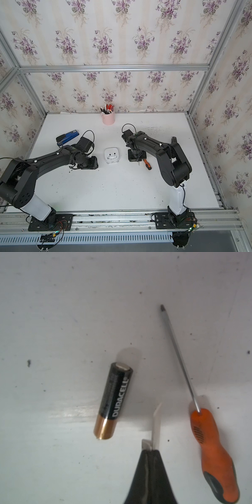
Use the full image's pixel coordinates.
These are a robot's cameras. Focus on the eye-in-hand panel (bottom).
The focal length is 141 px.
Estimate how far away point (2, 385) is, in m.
0.091
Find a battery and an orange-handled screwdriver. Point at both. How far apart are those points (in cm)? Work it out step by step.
Battery: at (113, 402), depth ≈ 8.7 cm
Orange-handled screwdriver: at (212, 444), depth ≈ 10.4 cm
Difference across the image ≈ 7.5 cm
Depth difference = 10.4 − 8.7 = 1.7 cm
Distance = √(difference across the image² + depth difference²) = √(7.5² + 1.7²) = 7.7 cm
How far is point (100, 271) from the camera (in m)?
0.079
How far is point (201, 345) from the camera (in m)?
0.100
